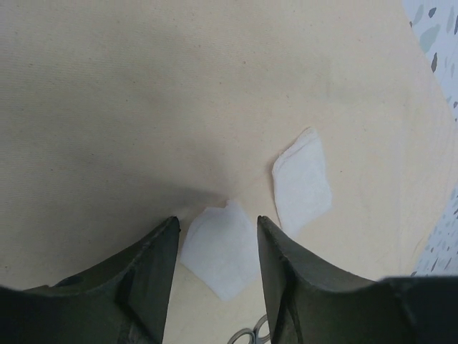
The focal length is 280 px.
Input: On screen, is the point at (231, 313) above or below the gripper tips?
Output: below
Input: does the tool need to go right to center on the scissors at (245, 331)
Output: yes
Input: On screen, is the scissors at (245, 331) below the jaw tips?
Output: yes
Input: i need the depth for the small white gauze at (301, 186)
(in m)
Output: 0.196 m
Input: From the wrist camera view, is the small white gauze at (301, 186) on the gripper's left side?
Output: no
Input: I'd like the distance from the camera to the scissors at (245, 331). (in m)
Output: 0.213 m
